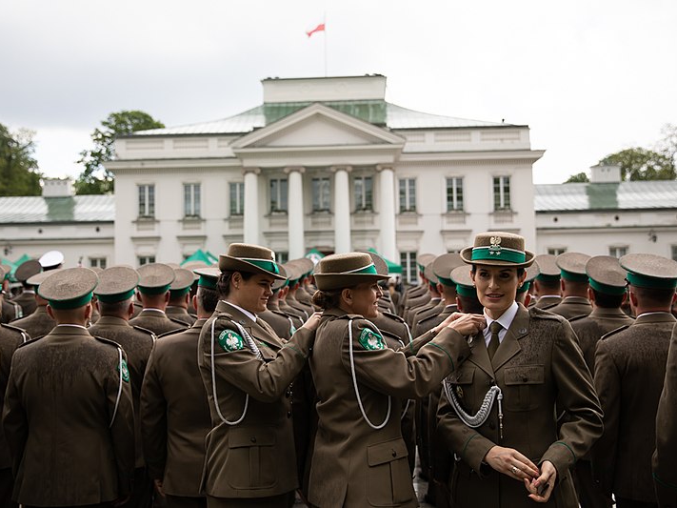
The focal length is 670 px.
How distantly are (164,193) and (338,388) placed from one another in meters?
38.0

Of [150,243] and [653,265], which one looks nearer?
[653,265]

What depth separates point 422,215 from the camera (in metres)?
39.6

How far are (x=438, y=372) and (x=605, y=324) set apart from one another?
9.26ft

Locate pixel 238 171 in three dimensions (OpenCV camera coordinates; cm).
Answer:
(-593, -492, 3998)

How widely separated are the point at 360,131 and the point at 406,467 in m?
34.7

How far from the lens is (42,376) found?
4614 millimetres

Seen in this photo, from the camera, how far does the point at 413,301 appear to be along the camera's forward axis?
13.7 metres

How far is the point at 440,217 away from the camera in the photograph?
130 feet

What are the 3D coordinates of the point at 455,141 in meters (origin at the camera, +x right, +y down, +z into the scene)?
(6.88, -6.60, 39.69)

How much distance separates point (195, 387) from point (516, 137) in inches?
1465

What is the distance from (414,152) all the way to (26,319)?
111 ft

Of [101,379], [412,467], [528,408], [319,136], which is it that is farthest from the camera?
[319,136]

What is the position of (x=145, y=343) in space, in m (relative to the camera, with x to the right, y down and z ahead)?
(-1.66, 0.77, 5.79)

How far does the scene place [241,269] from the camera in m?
4.35

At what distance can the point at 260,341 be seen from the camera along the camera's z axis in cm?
432

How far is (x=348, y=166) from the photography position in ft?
124

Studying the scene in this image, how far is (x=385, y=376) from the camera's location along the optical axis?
3639mm

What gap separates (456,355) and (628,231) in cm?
4054

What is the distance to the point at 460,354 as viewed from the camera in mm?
3751

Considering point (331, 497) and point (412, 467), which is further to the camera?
point (412, 467)

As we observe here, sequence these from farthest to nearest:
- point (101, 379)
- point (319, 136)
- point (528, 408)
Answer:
point (319, 136) > point (101, 379) > point (528, 408)

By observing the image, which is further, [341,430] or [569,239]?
[569,239]
